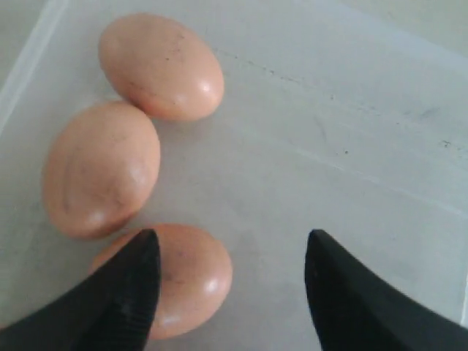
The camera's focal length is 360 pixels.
To touch the brown egg located at 101,168, the robot must shift its gripper 4.6 centimetres to the left, 2.4 centimetres up and 2.0 centimetres forward.
